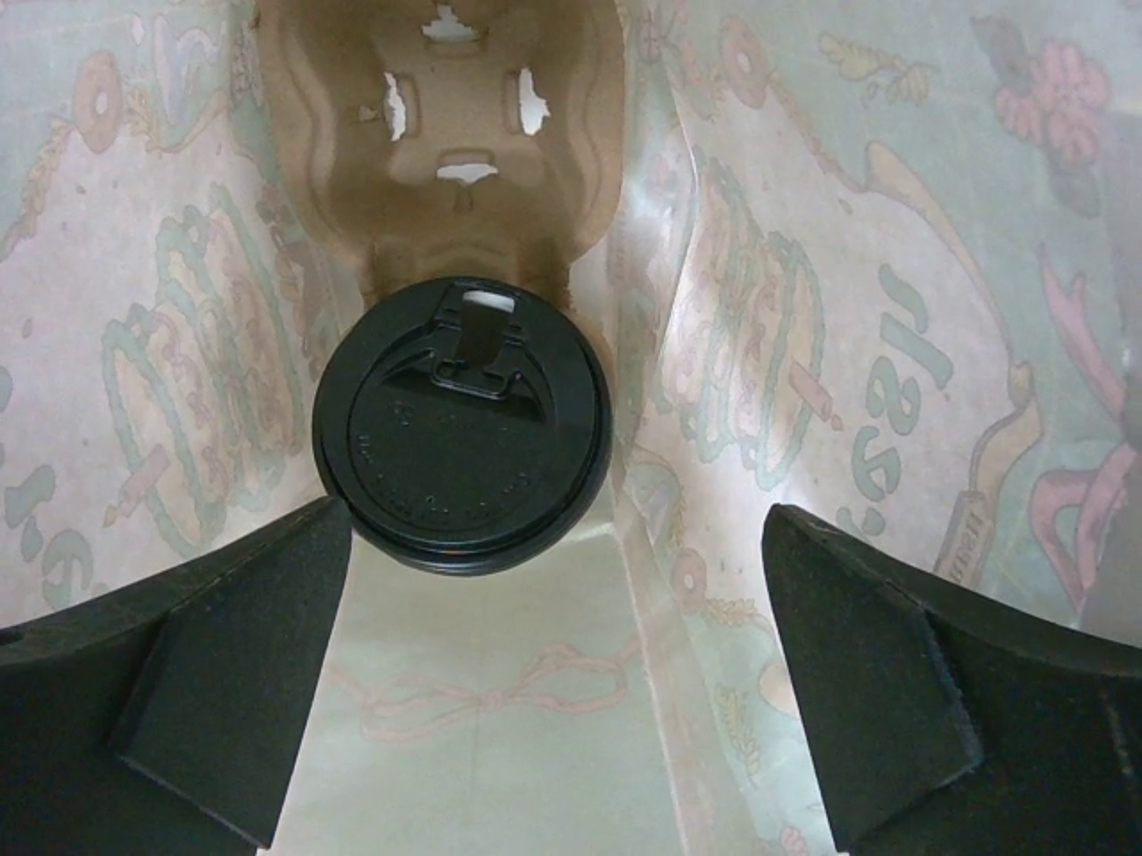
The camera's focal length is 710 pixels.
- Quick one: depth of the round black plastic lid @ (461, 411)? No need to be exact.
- Around 20 cm.
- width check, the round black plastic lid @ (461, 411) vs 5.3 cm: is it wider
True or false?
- True.
